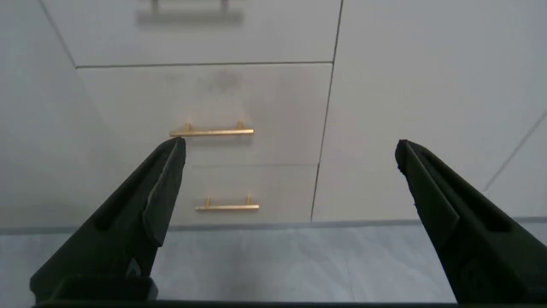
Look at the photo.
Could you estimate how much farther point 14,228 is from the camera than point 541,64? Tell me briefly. About 36.7 cm further away.
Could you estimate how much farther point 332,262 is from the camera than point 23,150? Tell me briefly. About 17.9 cm further away.
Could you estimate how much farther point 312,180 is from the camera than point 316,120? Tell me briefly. About 13.9 cm further away.
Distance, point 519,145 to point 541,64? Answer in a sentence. It's about 21.1 cm.
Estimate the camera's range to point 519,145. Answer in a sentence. Its depth is about 61.1 cm.
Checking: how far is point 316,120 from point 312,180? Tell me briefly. Best guess: 19.3 cm.
